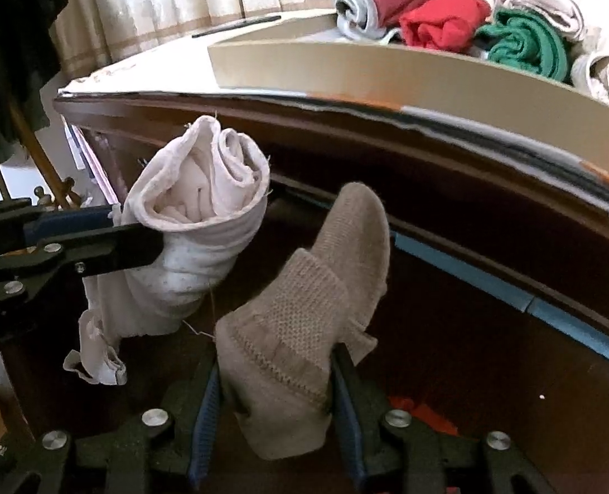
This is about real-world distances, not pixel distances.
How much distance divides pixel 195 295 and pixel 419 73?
0.148m

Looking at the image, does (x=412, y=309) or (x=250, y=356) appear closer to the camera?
(x=250, y=356)

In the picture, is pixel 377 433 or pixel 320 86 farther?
pixel 320 86

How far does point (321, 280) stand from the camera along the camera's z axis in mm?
109

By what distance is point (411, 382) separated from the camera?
0.202 m

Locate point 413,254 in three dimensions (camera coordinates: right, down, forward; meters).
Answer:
(0.093, 0.006, 0.281)

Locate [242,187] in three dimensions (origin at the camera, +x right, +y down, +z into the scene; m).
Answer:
(-0.025, -0.024, 0.138)

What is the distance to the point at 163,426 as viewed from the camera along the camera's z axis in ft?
0.220

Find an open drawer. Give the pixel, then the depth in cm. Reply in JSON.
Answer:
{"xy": [521, 355], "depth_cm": 20.3}

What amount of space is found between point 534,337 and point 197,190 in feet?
0.820

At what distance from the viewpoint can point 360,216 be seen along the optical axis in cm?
12.2

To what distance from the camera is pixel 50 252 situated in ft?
0.316

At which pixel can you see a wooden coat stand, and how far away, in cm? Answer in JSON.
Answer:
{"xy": [39, 156], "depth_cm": 103.6}

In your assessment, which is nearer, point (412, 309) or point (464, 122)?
point (464, 122)

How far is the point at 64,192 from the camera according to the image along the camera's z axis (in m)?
1.209

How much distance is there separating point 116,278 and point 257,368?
0.314 feet

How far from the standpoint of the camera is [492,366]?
0.201m

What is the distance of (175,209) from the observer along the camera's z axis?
14.7 centimetres

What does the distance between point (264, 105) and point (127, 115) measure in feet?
0.584
